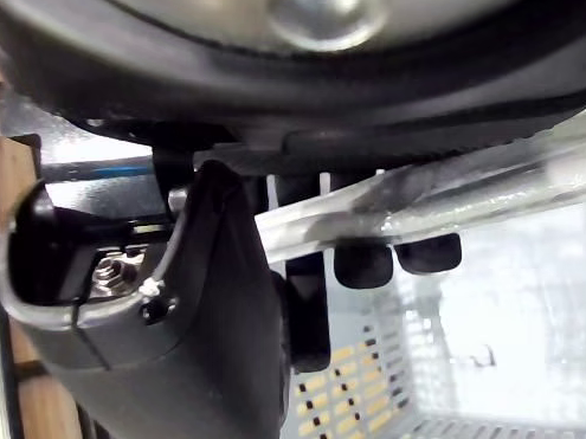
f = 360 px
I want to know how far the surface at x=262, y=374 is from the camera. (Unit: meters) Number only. 0.070
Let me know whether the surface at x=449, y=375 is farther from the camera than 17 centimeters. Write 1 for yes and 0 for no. 1
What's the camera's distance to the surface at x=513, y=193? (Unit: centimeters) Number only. 8.1
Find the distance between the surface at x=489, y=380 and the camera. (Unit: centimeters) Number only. 32.5
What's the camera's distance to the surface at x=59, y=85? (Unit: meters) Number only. 0.048
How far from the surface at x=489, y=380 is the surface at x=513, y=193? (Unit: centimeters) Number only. 31.4
